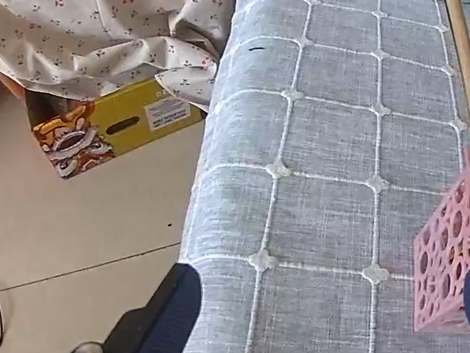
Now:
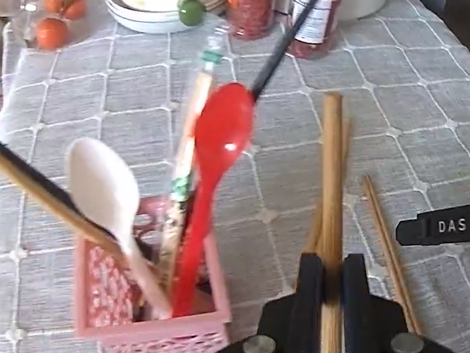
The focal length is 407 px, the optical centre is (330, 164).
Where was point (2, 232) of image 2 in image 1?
[256, 140]
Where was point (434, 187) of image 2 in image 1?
out of view
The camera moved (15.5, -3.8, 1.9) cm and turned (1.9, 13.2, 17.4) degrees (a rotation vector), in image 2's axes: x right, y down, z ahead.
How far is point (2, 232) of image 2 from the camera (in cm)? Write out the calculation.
Match in image 1: (256, 140)
Lens distortion: too large to triangulate
Estimated depth ≈ 25.5 cm
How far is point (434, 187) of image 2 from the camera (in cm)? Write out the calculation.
Match in image 1: out of view, so can't triangulate
Estimated depth ≈ 36.9 cm
